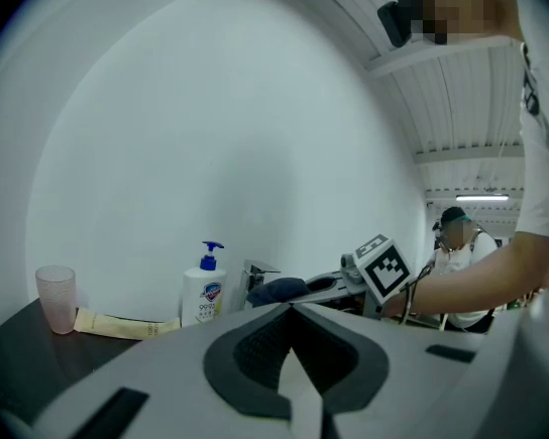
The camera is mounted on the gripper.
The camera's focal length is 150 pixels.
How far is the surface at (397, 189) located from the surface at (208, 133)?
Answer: Around 154.6 cm
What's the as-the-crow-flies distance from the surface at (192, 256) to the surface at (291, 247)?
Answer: Around 28.5 cm
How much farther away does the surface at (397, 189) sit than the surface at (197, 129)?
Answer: Around 83.9 cm
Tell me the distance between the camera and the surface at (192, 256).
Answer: Around 32.2 cm
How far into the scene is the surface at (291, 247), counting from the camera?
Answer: Around 47.5 cm
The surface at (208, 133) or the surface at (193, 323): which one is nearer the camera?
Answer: The surface at (193, 323)
